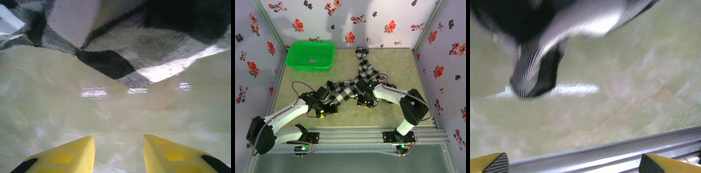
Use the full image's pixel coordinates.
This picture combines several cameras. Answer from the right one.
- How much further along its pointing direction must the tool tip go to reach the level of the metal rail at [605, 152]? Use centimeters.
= 8.7
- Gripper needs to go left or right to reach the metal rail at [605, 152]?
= right
